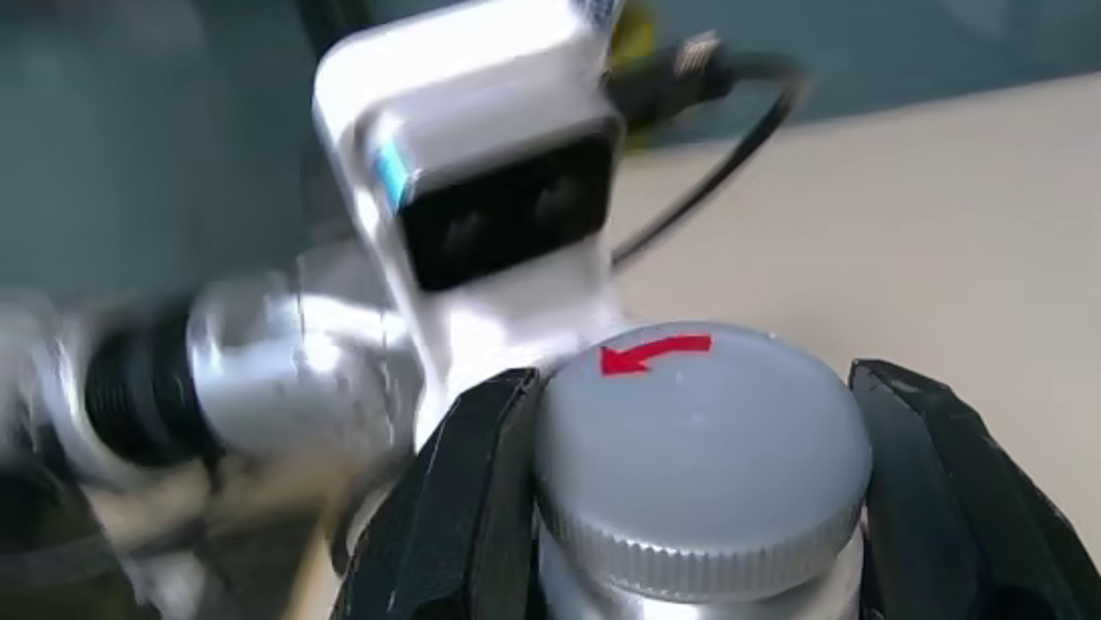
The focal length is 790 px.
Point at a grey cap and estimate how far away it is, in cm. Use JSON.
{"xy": [705, 445], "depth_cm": 10.9}
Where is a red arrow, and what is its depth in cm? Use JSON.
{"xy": [647, 351], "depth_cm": 12.7}
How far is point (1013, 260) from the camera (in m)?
0.461
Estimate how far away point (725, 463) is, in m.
0.106
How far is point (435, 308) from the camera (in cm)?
18.4
